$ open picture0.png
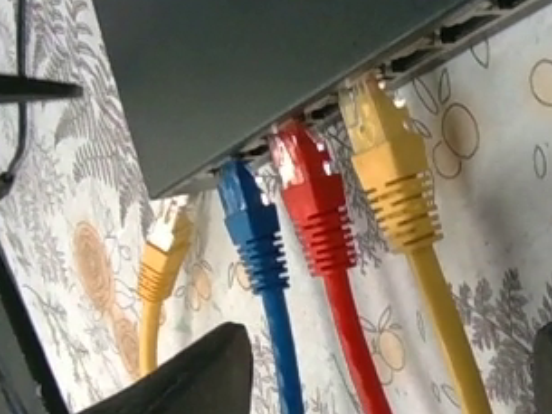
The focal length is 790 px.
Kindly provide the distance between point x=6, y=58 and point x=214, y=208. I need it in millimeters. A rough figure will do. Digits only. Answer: 188
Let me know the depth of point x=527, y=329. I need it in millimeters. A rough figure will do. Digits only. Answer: 150
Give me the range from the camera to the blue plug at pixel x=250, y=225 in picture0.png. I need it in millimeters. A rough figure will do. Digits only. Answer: 197
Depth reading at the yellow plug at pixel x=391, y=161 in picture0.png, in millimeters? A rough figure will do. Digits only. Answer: 149
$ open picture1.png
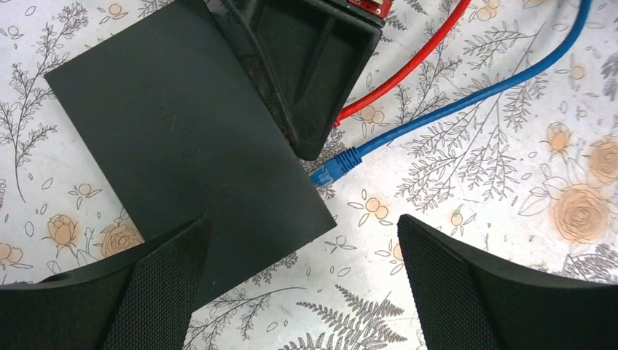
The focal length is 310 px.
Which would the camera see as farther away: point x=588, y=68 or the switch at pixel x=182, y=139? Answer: point x=588, y=68
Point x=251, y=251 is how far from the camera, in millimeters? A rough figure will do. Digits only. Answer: 179
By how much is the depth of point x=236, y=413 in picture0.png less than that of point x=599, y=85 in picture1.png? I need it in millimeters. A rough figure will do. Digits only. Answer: 81
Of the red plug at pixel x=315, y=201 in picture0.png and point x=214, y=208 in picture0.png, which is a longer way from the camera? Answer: point x=214, y=208 in picture0.png
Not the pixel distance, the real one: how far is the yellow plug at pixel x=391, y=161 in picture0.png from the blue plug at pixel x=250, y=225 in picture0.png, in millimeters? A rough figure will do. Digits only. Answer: 57
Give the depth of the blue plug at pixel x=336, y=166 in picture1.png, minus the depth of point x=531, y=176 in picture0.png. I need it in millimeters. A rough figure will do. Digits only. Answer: 47
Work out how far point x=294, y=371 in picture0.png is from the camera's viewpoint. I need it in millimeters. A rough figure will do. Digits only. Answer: 200
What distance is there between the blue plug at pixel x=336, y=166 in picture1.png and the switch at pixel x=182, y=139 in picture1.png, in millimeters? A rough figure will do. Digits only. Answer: 90
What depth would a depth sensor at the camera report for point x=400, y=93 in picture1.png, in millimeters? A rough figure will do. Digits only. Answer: 209
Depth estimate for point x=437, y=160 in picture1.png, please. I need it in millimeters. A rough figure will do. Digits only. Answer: 211
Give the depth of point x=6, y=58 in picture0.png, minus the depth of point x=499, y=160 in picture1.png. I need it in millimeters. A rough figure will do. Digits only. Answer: 177
